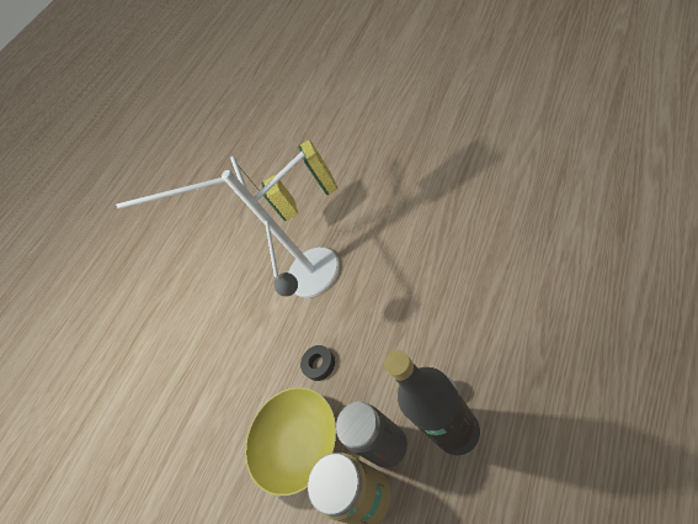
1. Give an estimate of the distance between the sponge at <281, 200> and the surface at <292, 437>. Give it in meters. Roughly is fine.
0.48 m
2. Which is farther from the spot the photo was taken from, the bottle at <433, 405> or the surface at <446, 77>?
the surface at <446, 77>
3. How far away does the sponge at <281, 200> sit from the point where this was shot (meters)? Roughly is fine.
0.99 m
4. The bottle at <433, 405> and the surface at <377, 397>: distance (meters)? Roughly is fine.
0.28 m
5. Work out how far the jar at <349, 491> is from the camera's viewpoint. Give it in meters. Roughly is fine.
0.64 m
